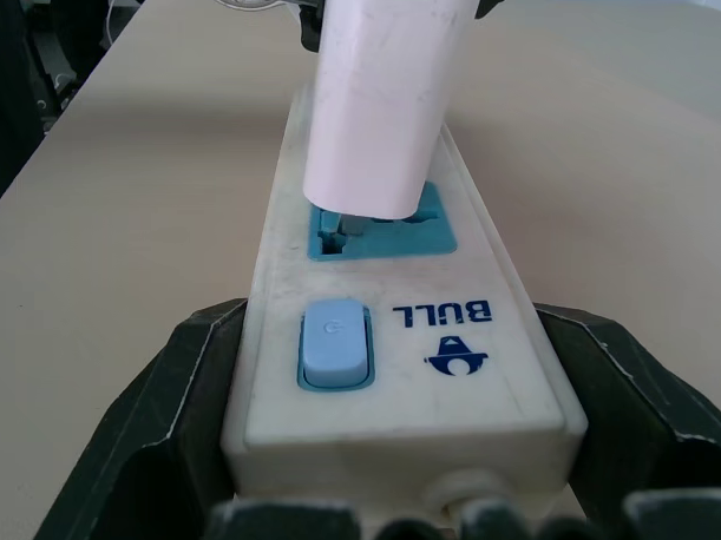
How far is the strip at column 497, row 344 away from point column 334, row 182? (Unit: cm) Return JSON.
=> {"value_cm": 4}
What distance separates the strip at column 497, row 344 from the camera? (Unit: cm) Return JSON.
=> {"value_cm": 8}
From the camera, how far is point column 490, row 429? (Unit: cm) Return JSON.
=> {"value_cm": 7}
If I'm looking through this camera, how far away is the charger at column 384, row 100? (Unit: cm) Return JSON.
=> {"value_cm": 8}
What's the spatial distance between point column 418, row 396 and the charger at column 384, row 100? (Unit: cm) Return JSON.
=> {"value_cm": 5}
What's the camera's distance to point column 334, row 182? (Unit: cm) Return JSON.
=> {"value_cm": 9}
